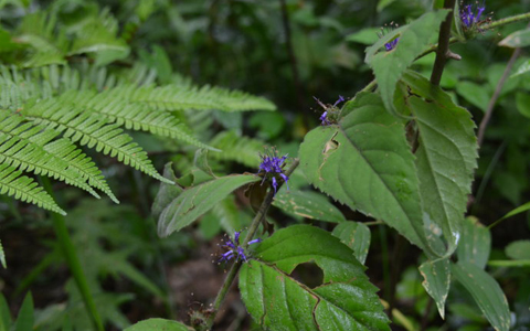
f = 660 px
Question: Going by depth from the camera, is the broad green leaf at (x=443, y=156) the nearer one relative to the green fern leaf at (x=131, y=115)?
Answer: Yes

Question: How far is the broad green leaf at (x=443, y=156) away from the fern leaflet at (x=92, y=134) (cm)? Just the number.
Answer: 20.7

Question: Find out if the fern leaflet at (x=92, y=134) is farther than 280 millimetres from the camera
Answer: Yes

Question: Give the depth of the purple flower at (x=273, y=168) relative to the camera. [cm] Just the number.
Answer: 36.3

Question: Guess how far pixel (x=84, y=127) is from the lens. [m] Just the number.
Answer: 0.407

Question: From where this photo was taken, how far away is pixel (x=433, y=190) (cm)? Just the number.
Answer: 32.9

